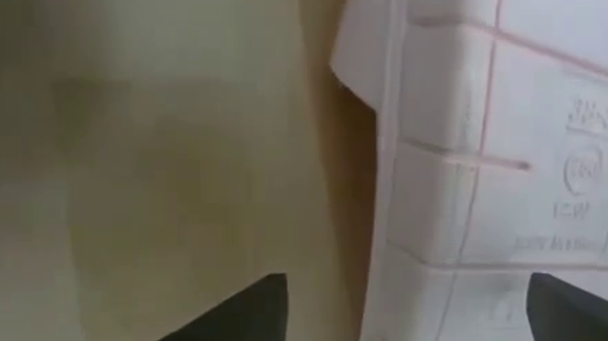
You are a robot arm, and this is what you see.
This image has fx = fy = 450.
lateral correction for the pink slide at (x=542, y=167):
Right
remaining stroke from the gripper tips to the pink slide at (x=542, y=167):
1.0 cm
